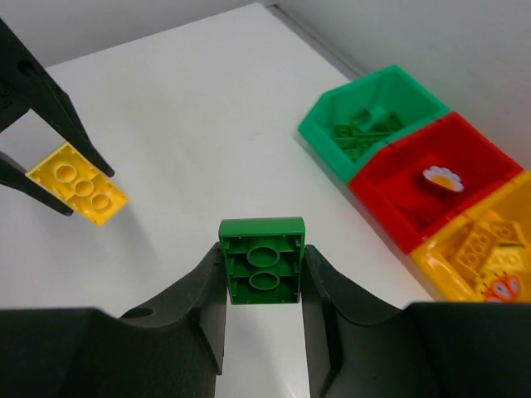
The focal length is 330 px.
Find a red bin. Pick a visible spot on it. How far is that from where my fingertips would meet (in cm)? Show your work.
Where the fingertips would meet: pixel (265, 252), depth ≈ 14.9 cm
Red bin: pixel (432, 182), depth ≈ 44.4 cm
Forward = object depth - fingertip depth = 44.4 - 14.9 = 29.5 cm
Right of the fingertips ≈ 22.5 cm
Down from the fingertips ≈ -4.9 cm
Distance = sqrt(forward^2 + right^2 + down^2) = sqrt(29.5^2 + 22.5^2 + (-4.9)^2) = 37.4 cm
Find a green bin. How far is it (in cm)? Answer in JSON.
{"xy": [373, 123], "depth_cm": 53.3}
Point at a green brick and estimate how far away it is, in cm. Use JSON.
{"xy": [263, 262], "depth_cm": 13.0}
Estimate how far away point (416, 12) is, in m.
0.52
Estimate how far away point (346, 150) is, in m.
0.49
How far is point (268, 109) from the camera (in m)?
0.56
